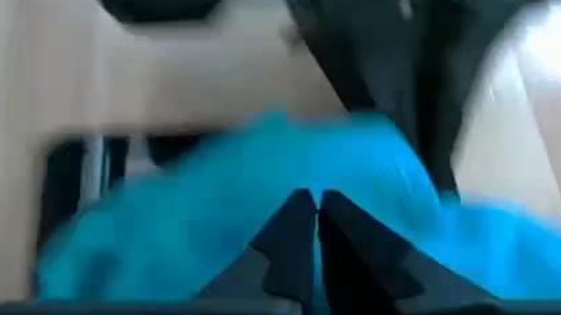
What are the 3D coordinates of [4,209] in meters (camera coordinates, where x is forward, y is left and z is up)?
(0.148, 0.092, -0.017)

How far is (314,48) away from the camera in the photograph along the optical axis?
0.16m

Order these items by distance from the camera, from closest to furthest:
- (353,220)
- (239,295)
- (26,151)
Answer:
1. (239,295)
2. (353,220)
3. (26,151)

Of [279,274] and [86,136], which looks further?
[86,136]

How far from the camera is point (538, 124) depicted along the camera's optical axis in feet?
0.63

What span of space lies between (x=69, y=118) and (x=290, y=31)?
9.4cm

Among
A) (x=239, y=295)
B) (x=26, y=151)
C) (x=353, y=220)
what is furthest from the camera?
(x=26, y=151)

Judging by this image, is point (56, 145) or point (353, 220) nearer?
point (353, 220)

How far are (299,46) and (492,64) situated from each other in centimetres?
9.0

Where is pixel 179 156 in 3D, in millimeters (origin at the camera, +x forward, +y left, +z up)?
(162, 36, 0)

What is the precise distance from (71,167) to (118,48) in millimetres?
52

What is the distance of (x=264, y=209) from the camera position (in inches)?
4.44

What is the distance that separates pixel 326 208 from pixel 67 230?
0.10m

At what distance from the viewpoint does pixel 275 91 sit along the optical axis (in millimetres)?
178

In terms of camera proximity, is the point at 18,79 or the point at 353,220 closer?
the point at 353,220

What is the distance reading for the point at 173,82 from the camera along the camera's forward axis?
0.568 feet

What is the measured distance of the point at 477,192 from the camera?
0.577 feet

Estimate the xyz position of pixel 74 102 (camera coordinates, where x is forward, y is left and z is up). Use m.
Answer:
(0.164, 0.077, 0.020)

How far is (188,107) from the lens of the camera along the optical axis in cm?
17.0

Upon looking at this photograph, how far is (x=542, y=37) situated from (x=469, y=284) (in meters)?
0.19

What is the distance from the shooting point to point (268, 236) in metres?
0.08

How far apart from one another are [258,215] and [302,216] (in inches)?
0.99

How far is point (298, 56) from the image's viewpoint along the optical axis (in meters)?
0.18
